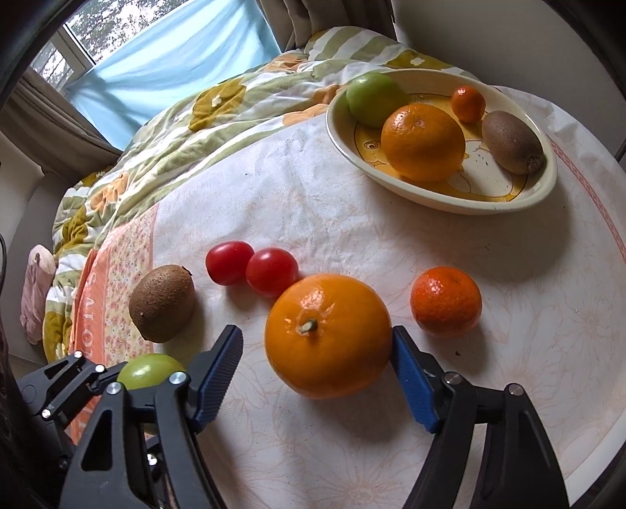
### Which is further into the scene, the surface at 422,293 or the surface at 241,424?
the surface at 241,424

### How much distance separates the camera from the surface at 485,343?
around 108 mm

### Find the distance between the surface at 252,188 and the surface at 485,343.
around 215 mm

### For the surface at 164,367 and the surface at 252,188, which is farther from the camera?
the surface at 252,188

